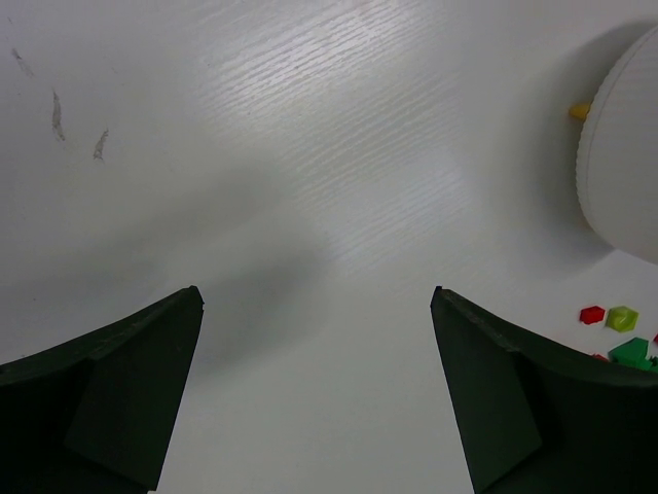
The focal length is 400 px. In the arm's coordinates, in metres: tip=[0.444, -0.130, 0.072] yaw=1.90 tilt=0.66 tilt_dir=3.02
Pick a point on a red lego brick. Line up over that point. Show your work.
Red lego brick: pixel (592, 314)
Going straight down, the gripper lands at: (280, 252)
Offset right in the image ≈ 0.240 m
Offset up in the image ≈ -0.077 m
Image right, in the arm's axes = (cos(yaw), sin(yaw)) = (cos(1.90), sin(1.90)) = (-0.323, 0.946)
Image up, in the arm's axes = (-sin(yaw), cos(yaw)) = (-0.946, -0.323)
Move = offset right * image right + offset up * image up = 0.240 * (-0.323, 0.946) + (-0.077) * (-0.946, -0.323) = (-0.005, 0.252) m
New position = tip + move = (0.444, -0.130) + (-0.005, 0.252) = (0.439, 0.122) m
Length of the move = sqrt((-0.005)^2 + 0.252^2) = 0.252 m
Already lined up (within 0.02 m)? 0.252 >= 0.02, so no
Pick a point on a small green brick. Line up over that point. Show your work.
Small green brick: pixel (622, 318)
Going straight down, the gripper lands at: (280, 252)
Offset right in the image ≈ 0.273 m
Offset up in the image ≈ -0.085 m
Image right, in the arm's axes = (cos(yaw), sin(yaw)) = (cos(1.90), sin(1.90)) = (-0.323, 0.946)
Image up, in the arm's axes = (-sin(yaw), cos(yaw)) = (-0.946, -0.323)
Move = offset right * image right + offset up * image up = 0.273 * (-0.323, 0.946) + (-0.085) * (-0.946, -0.323) = (-0.008, 0.286) m
New position = tip + move = (0.444, -0.130) + (-0.008, 0.286) = (0.436, 0.156) m
Length of the move = sqrt((-0.008)^2 + 0.286^2) = 0.286 m
Already lined up (within 0.02 m)? 0.286 >= 0.02, so no
